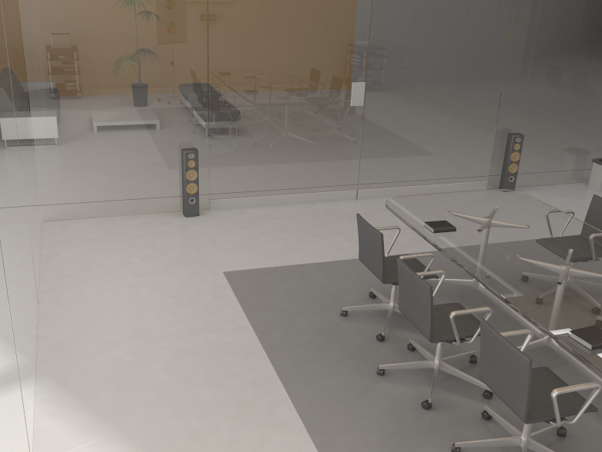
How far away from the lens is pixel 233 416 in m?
4.01

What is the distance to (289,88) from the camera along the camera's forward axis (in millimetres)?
7128

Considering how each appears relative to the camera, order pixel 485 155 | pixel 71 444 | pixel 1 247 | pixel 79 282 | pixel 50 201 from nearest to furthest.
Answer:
1. pixel 1 247
2. pixel 71 444
3. pixel 79 282
4. pixel 50 201
5. pixel 485 155

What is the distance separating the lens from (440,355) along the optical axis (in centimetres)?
441

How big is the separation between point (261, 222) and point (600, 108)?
179 inches

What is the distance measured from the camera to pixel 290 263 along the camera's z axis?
6.12 metres

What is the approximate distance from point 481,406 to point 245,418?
1.46 meters

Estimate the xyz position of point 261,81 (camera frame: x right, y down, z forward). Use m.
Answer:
(-0.41, -1.48, 7.01)

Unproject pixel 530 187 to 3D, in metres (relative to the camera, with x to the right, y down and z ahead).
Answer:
(2.84, -0.48, 8.58)

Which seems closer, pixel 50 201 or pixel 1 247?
pixel 1 247

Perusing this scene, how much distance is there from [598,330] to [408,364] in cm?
124

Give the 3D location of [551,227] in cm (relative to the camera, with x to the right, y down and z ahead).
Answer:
(187, 2, 516)

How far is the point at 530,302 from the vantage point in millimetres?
3988

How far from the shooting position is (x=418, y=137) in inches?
308

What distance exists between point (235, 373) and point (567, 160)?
592 centimetres

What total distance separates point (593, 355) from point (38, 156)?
5.25 metres

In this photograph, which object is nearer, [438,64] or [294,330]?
[294,330]

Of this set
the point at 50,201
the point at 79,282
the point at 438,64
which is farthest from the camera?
the point at 438,64

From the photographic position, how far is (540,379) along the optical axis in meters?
3.77

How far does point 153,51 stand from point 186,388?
11.9ft

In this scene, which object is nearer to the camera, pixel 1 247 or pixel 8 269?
pixel 1 247

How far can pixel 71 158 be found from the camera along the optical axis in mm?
6670

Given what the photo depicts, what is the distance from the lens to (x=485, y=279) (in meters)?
4.26
